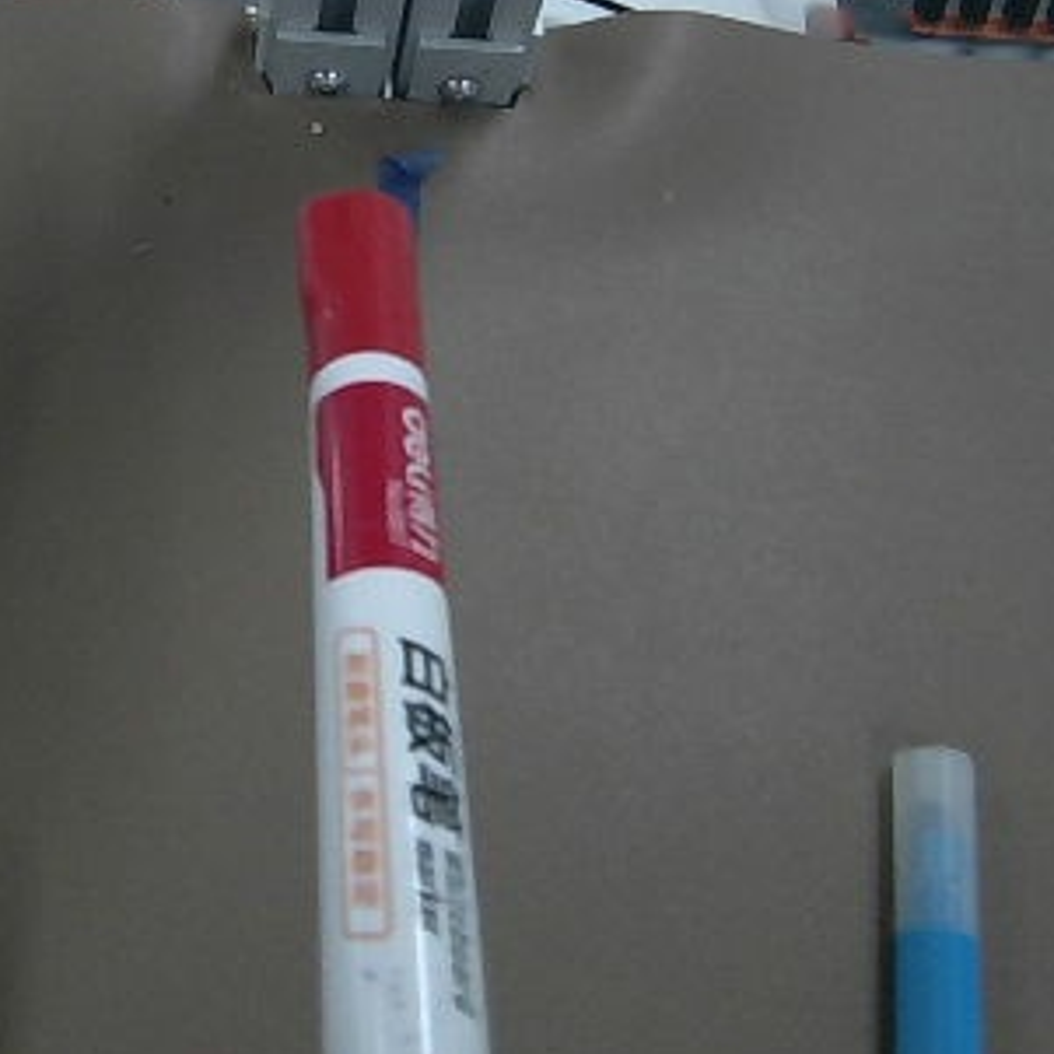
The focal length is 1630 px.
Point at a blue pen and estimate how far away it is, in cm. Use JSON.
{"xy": [936, 807], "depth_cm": 32.1}
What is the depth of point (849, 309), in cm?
38.8
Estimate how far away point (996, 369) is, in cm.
38.4
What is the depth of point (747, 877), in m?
0.320
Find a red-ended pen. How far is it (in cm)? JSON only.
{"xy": [400, 905], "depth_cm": 15.3}
